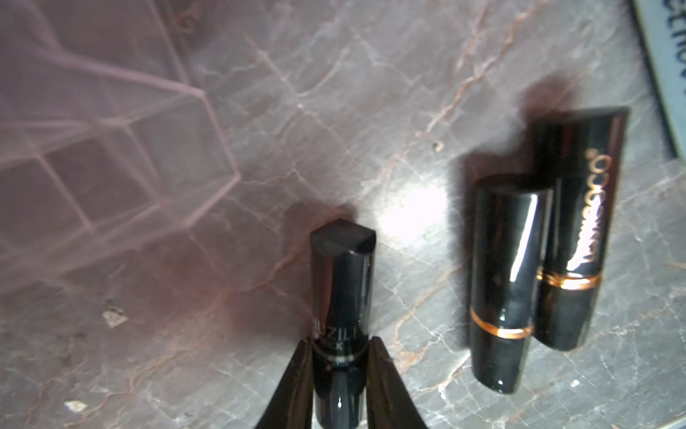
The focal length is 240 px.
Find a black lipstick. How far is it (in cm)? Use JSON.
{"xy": [341, 243], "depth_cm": 7.1}
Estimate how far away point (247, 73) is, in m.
0.066
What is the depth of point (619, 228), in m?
0.097
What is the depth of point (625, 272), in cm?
10.5
